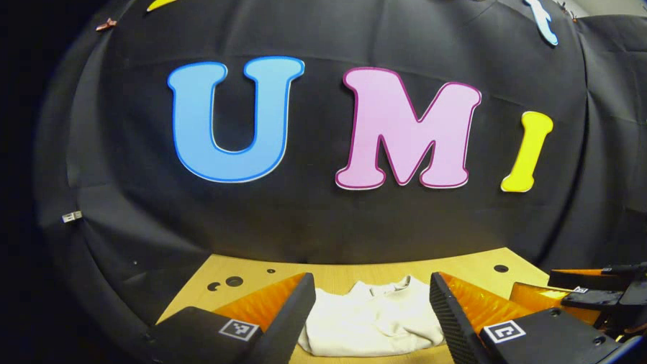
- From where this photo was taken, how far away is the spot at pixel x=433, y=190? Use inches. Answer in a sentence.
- Looking through the camera, the spot at pixel x=433, y=190 is about 20.8 inches away.
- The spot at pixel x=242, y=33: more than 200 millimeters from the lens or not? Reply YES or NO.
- YES
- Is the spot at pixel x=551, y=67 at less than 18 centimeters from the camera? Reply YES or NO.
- NO
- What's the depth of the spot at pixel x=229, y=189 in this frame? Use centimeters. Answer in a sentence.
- The range from the camera to the spot at pixel x=229, y=189 is 54.3 centimeters.
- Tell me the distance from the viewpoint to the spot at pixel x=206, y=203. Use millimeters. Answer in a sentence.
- Seen from the camera, the spot at pixel x=206, y=203 lies at a depth of 566 millimeters.
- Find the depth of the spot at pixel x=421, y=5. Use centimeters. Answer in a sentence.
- The estimated depth of the spot at pixel x=421, y=5 from the camera is 36.6 centimeters.
